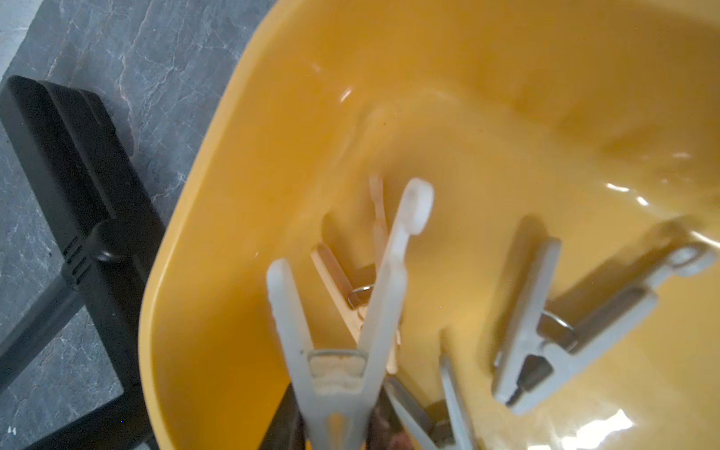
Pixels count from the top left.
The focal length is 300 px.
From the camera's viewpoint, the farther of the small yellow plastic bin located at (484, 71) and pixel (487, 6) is the small yellow plastic bin located at (484, 71).
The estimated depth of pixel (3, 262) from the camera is 0.226 m.
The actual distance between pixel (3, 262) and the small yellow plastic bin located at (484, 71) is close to 0.364 m.
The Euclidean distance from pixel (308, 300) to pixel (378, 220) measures 0.050 m.
